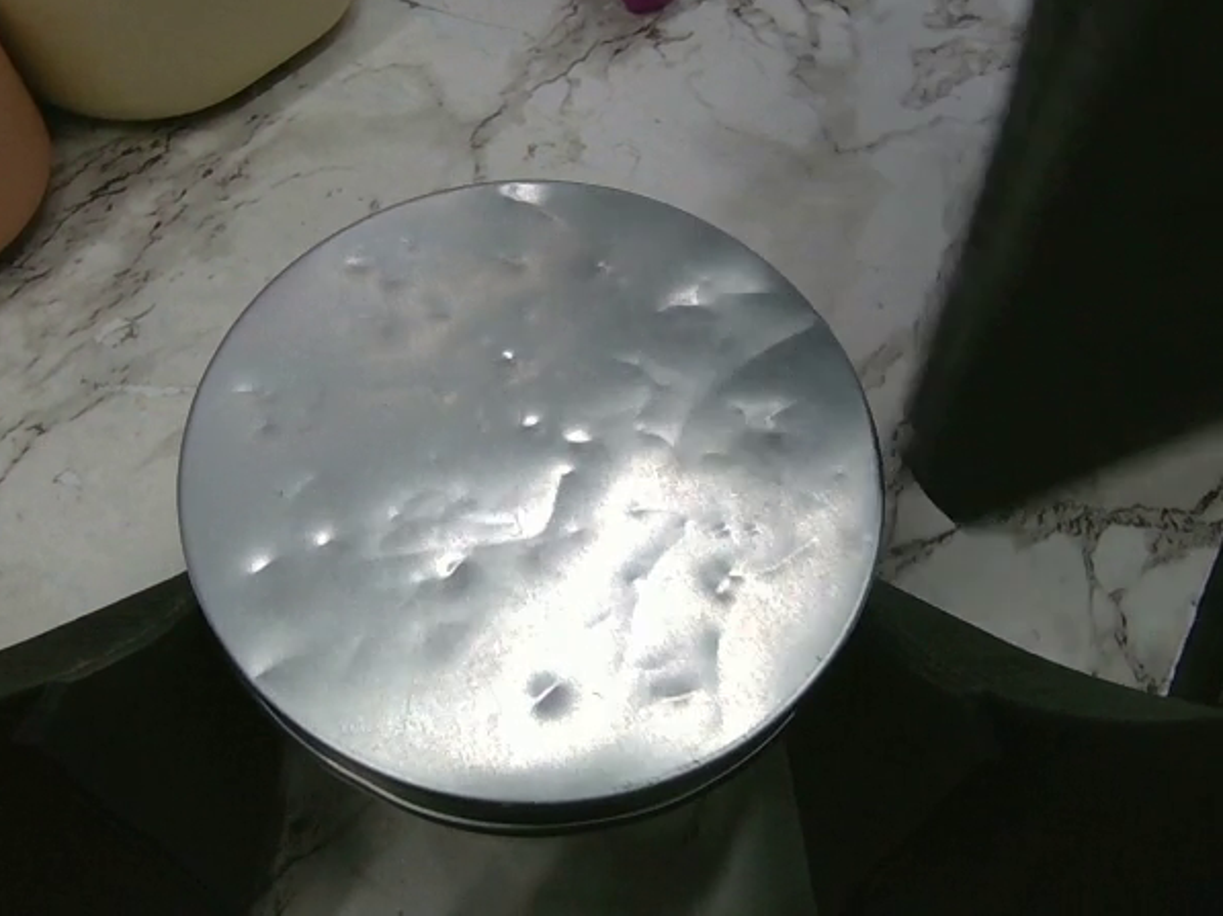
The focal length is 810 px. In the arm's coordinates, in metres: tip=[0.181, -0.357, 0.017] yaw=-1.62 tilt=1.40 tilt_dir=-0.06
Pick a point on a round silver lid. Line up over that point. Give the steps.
Round silver lid: pixel (533, 474)
Where the gripper would land: (537, 536)
Error right in the image ≈ -0.002 m
Error up in the image ≈ -0.017 m, ignoring height (the point only appears above the landing spot because of the viewpoint)
Image right, in the arm's axes = (cos(yaw), sin(yaw)) = (cos(-1.62), sin(-1.62)) = (-0.049, -0.999)
Image up, in the arm's axes = (-sin(yaw), cos(yaw)) = (0.999, -0.049)
Move = error right × image right + error up × image up = -0.002 × (-0.049, -0.999) + (-0.017) × (0.999, -0.049) = (-0.017, 0.003) m
Target = tip + move = (0.181, -0.357) + (-0.017, 0.003) = (0.164, -0.354) m
Length of the move = √((-0.017)² + 0.003²) = 0.017 m
Already lined up (within 0.02 m)? 0.017 < 0.02, so yes
